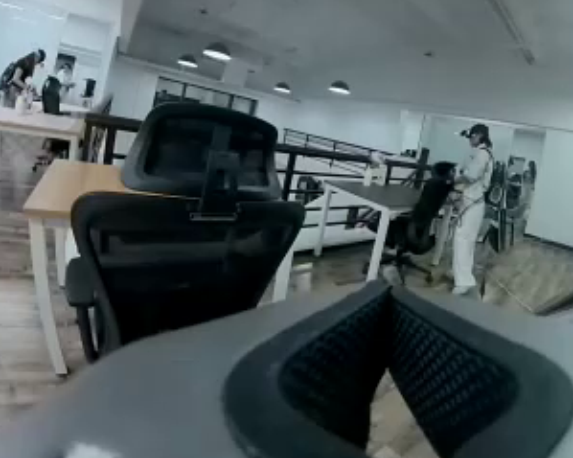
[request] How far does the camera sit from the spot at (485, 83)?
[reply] 173.7 inches
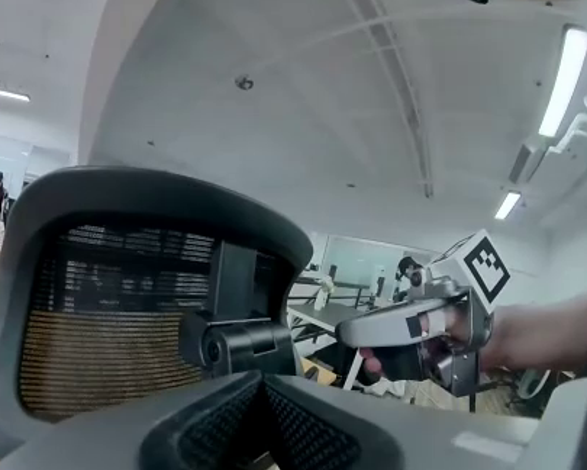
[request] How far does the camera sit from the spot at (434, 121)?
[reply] 109.9 inches
